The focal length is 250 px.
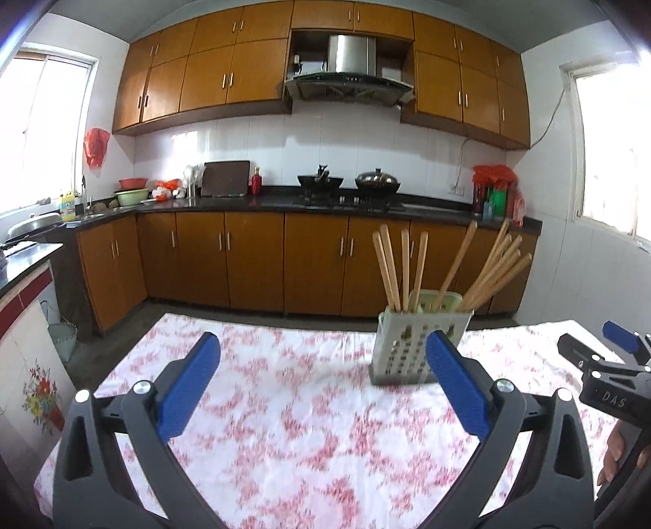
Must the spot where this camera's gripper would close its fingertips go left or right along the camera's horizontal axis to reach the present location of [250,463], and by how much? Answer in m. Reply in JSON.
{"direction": "left", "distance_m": 0.084}

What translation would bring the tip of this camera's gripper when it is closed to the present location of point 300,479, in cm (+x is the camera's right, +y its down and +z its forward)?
(-2.5, 19.8, 6.7)

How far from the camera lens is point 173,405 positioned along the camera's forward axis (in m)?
0.063

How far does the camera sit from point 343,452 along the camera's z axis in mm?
237

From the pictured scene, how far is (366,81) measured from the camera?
4.065ft

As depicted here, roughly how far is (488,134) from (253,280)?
81.24 inches

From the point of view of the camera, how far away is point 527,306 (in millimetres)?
1487

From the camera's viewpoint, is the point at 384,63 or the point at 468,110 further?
the point at 384,63

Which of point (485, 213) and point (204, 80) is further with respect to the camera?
point (485, 213)

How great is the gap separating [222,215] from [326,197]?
0.674m

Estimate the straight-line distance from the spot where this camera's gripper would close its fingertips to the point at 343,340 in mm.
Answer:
351

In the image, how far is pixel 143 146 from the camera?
5.708 feet

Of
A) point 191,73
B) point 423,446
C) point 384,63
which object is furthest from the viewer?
point 384,63

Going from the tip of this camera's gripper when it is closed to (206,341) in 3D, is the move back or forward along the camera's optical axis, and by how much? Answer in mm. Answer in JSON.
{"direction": "back", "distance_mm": 32}

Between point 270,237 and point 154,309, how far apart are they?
3.529 ft

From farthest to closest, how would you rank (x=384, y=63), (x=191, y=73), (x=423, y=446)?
(x=384, y=63) → (x=191, y=73) → (x=423, y=446)

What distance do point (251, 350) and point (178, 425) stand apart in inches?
14.58

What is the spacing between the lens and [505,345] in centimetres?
43.3

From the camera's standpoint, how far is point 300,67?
4.982 feet

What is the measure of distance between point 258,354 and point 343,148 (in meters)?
1.749

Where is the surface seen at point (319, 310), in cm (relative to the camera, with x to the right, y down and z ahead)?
(-2.9, 29.0, 160.2)

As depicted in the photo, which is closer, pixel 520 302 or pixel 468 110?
pixel 468 110

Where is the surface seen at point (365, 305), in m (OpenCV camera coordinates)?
(0.271, 0.258, 1.589)

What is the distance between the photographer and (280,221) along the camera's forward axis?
1413 millimetres

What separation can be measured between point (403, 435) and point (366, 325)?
1368 millimetres

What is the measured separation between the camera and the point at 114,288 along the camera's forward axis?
1205 millimetres

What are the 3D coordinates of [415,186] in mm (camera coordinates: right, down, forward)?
(734, -641, 1853)
